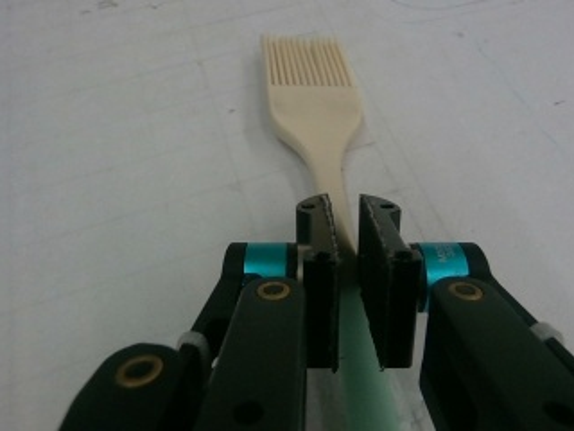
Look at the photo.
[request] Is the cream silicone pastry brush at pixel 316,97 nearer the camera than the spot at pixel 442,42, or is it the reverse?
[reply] the cream silicone pastry brush at pixel 316,97
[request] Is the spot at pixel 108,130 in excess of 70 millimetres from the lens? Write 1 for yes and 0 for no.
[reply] 1
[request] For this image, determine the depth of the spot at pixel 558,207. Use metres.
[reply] around 0.118 metres
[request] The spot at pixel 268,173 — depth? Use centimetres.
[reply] around 12.8 centimetres
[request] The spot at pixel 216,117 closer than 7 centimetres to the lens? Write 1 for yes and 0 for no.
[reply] 0
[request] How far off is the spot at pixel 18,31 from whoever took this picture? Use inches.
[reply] around 6.4 inches
